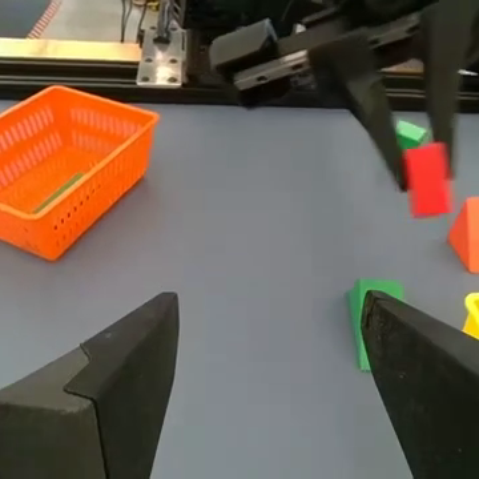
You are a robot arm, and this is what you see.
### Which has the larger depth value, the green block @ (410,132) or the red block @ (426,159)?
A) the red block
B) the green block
B

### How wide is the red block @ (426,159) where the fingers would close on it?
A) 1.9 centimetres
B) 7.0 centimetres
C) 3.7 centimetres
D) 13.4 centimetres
A

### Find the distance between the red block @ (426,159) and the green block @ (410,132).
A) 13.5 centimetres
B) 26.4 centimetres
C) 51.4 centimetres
B

